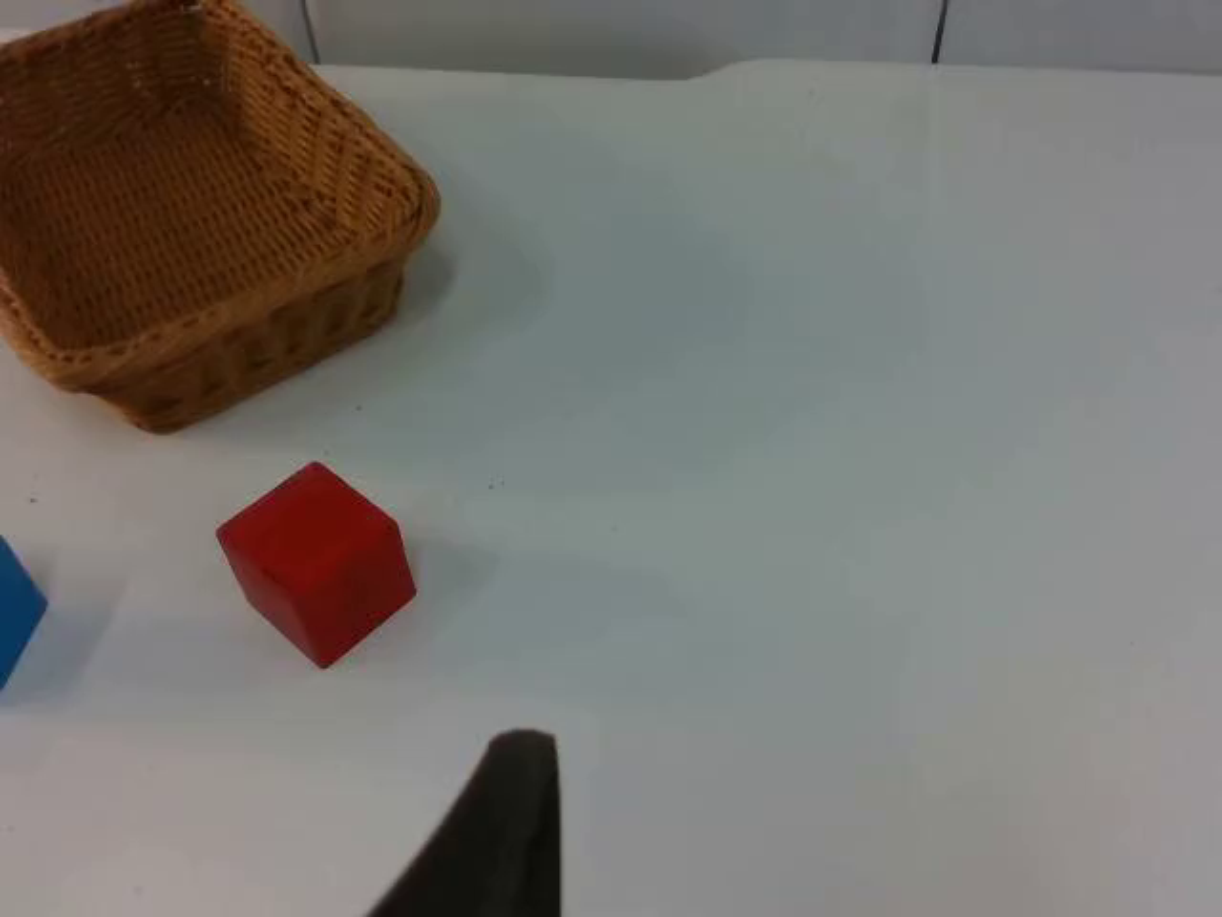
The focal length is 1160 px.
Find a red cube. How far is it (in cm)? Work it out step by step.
Location: (316, 554)
Edge pixels: (267, 493), (375, 627)
Apparent size = sqrt((375 - 267)^2 + (627 - 493)^2) = 172 px
True size: about 6.7 cm
Distance from the camera = focal length * true size / apparent size = 1160 * 6.7 / 172 = 45.2 cm
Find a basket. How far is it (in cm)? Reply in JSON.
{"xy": [214, 224], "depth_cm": 62.4}
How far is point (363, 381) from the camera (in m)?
0.56
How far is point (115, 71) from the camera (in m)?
0.67
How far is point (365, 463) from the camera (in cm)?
52.5
